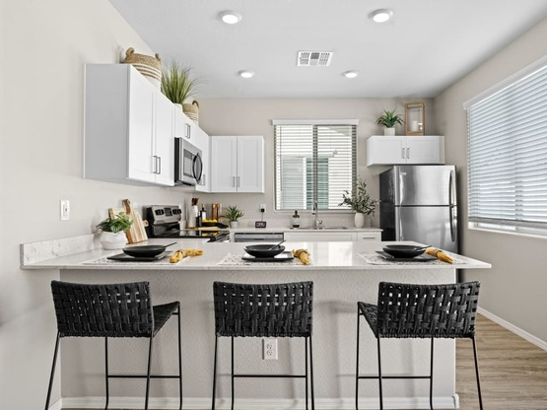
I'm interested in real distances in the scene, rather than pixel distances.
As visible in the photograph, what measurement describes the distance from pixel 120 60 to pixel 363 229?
3.24m

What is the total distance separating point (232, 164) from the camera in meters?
4.99

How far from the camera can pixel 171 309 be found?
198 centimetres

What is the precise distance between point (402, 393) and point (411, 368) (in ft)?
0.52

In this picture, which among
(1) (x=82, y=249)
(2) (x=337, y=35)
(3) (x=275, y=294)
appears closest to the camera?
(3) (x=275, y=294)

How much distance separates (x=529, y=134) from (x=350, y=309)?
2.41m

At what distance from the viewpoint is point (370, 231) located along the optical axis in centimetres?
468

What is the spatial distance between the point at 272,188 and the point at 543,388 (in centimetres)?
363

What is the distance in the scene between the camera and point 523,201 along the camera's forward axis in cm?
333

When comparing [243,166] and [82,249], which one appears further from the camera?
[243,166]

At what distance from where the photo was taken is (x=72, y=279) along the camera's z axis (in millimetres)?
2172

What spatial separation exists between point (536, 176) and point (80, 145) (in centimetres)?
350

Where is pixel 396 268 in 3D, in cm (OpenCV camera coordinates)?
(60, 31, 185)

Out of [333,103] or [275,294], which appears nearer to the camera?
[275,294]

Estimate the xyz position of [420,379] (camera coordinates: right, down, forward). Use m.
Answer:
(0.83, 0.99, 2.15)

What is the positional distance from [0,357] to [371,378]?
1.84 metres

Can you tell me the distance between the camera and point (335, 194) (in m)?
5.28

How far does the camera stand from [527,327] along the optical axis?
3.23 meters

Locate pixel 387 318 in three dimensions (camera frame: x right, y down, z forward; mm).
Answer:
(520, 516, 1726)

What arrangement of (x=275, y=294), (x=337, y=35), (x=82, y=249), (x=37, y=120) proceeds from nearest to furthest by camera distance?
(x=275, y=294) < (x=37, y=120) < (x=82, y=249) < (x=337, y=35)

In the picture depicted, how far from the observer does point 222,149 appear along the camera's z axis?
16.3 feet

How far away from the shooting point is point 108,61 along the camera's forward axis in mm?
2815

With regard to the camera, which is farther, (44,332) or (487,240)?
(487,240)
